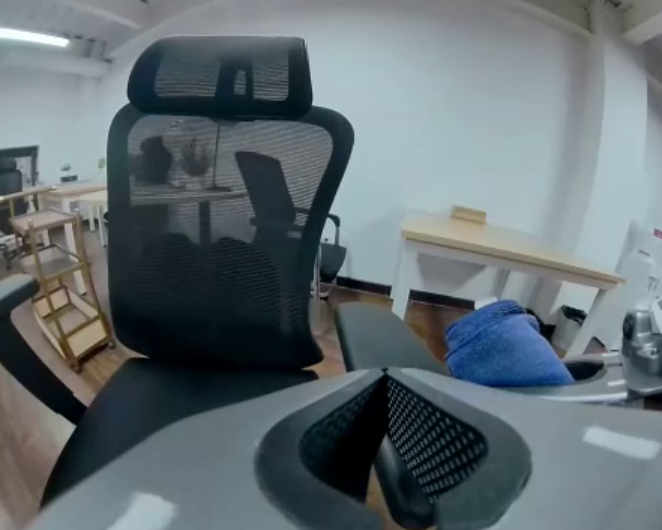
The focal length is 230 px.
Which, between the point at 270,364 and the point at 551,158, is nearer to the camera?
the point at 270,364

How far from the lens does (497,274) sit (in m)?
1.498

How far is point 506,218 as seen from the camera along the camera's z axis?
52.60 inches

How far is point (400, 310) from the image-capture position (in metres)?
0.828

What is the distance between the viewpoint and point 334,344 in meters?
1.251

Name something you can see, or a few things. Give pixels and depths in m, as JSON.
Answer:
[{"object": "armrest", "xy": [379, 338], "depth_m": 0.227}, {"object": "blue cloth", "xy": [502, 344], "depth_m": 0.123}, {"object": "table", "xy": [514, 249], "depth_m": 0.628}, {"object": "chair", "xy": [228, 228], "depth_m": 0.415}]

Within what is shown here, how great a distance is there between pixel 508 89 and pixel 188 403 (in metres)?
2.232

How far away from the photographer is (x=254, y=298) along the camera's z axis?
17.27 inches

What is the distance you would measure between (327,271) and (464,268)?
3.725 feet

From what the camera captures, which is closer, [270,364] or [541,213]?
[270,364]

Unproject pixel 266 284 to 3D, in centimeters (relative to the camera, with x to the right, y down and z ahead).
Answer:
(-12.3, 3.7, 43.5)

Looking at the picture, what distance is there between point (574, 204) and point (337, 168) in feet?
6.272

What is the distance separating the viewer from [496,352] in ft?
0.408

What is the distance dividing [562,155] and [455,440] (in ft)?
6.918

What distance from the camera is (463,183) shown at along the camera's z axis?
4.496ft

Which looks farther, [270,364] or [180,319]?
[270,364]

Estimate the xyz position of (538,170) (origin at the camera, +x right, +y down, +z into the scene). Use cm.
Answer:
(147.8, -70.8, 114.5)

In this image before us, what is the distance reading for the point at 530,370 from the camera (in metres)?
0.105
